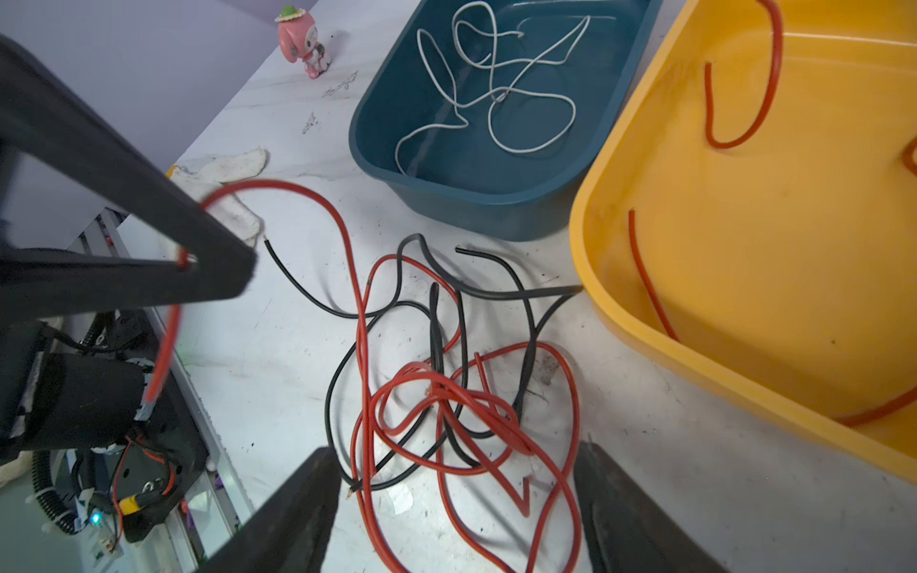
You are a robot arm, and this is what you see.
Operator: For this image, determine the depth of the pink toy at (300,39). [m] A rough figure will do.
Robot: 0.34 meters
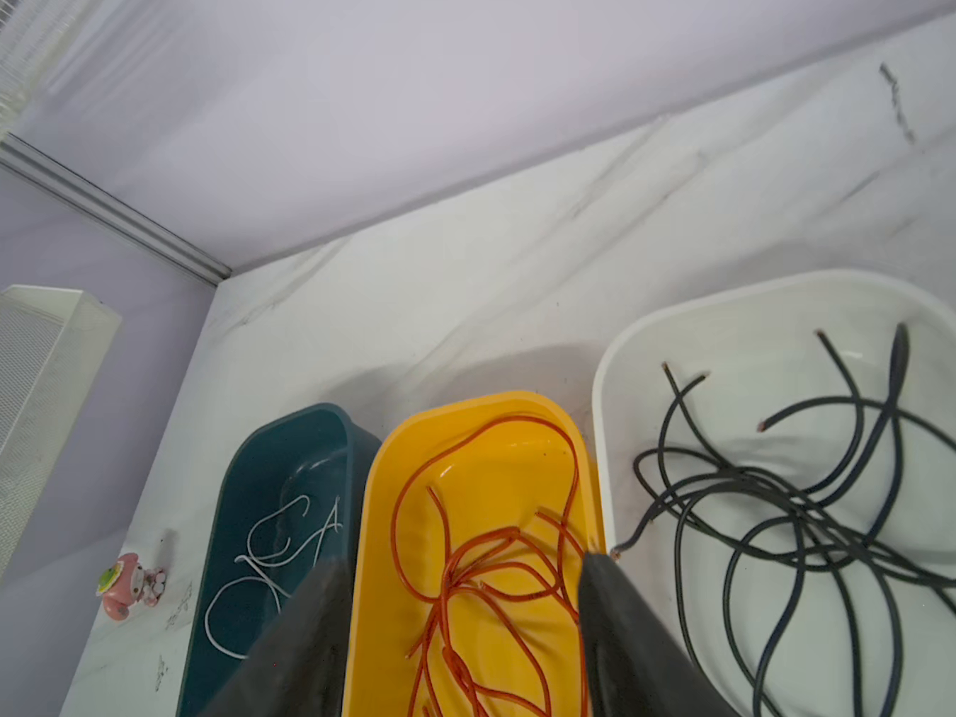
Operator: For this image, determine the depth of the white bin at (602,375). [m] A rough figure will do.
Robot: 0.28 meters
